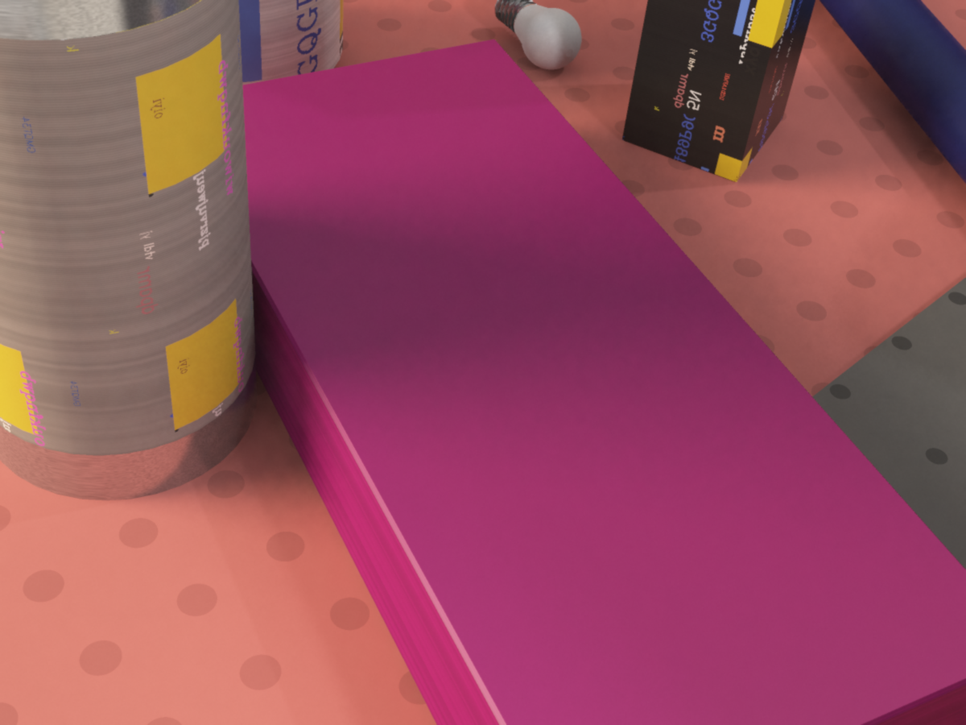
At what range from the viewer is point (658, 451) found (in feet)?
0.91

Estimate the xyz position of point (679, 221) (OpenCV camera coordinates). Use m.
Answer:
(0.057, -0.041, 0.390)

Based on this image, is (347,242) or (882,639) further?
(347,242)

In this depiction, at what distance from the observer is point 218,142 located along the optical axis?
0.25m

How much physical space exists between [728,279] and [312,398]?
138 millimetres

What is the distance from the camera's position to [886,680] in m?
0.24

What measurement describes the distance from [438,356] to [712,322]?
6.5cm

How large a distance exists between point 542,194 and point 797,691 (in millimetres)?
147

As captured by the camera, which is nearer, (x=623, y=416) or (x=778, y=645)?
(x=778, y=645)

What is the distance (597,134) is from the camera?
418 millimetres

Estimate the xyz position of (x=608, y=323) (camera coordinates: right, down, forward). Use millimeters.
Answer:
(28, -9, 303)

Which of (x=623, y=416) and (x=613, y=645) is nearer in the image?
(x=613, y=645)

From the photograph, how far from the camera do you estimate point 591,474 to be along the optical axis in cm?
27.0

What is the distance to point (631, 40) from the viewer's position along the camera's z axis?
461 mm

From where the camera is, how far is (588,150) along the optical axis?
0.35 metres

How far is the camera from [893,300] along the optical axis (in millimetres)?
371

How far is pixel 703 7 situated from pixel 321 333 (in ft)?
0.52
